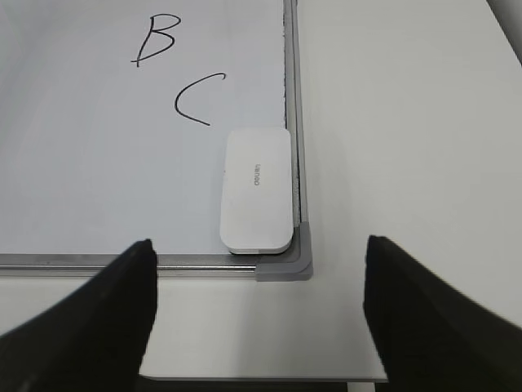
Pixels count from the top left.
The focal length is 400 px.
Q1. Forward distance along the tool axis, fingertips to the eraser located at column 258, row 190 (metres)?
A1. Roughly 0.215 metres.

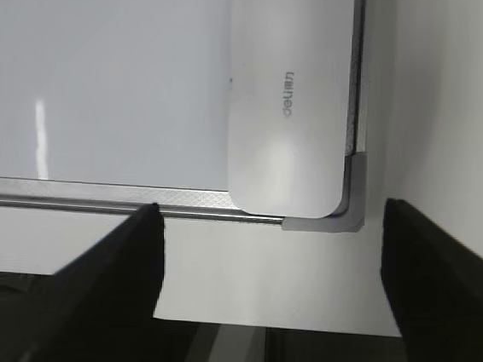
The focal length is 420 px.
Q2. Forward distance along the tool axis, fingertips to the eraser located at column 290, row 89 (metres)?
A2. Roughly 0.113 metres.

